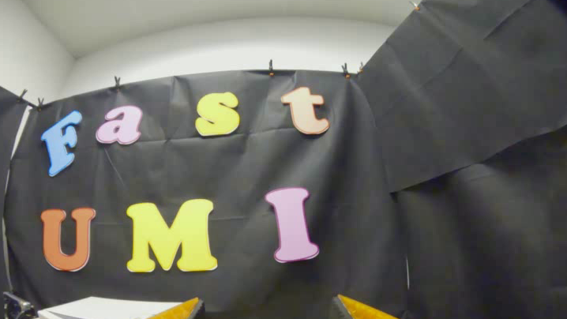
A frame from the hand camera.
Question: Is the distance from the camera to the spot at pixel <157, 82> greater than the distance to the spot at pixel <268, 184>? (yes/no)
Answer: yes

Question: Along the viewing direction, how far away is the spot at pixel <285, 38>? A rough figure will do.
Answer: 159 cm

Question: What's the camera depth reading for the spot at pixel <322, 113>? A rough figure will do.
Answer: 112 cm

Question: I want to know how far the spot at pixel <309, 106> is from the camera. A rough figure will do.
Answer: 113 cm

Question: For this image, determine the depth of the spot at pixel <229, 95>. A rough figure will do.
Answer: 113 cm

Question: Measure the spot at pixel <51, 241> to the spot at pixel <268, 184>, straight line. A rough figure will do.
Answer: 98 cm

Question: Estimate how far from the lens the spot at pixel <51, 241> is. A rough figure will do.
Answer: 67 cm

